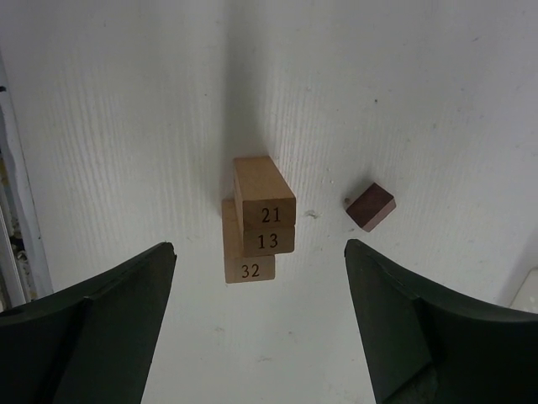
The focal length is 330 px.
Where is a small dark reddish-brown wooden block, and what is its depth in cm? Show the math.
Position in the image: (374, 205)
Edge pixels: (356, 223), (387, 192)
Apparent size = sqrt((387 - 356)^2 + (223 - 192)^2) = 44 px
True size ≈ 2.9 cm
Distance from the camera = focal length * true size / apparent size = 330 * 2.9 / 44 = 21.8 cm
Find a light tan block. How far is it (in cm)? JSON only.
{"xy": [241, 268], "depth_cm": 16.0}
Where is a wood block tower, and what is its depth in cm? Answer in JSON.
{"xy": [258, 227], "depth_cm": 15.2}
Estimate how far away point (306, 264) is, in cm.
25.5
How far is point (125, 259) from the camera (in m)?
0.23
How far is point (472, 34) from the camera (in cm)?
20.8
